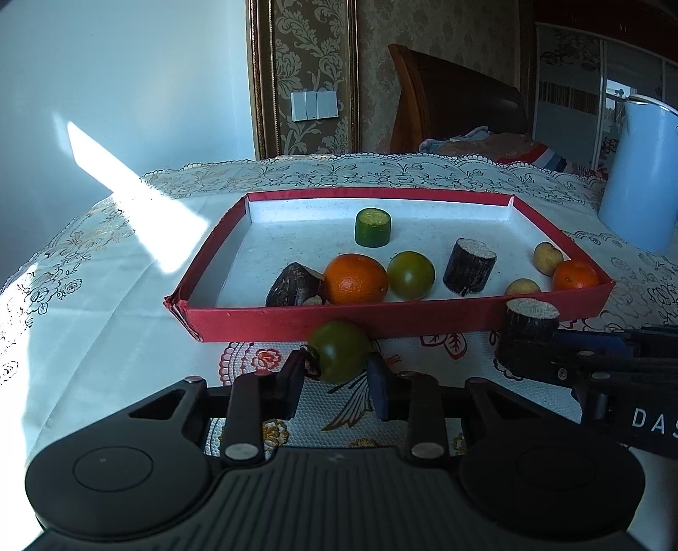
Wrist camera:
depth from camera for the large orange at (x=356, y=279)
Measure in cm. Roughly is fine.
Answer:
Somewhere near 19 cm.
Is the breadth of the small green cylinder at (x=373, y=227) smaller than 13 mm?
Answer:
No.
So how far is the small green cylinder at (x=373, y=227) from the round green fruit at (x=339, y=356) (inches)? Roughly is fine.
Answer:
I get 6 in.
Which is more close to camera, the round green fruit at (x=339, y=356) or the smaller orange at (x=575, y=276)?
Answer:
I'd say the round green fruit.
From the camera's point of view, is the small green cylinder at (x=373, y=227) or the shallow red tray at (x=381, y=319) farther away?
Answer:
The small green cylinder sits farther back.
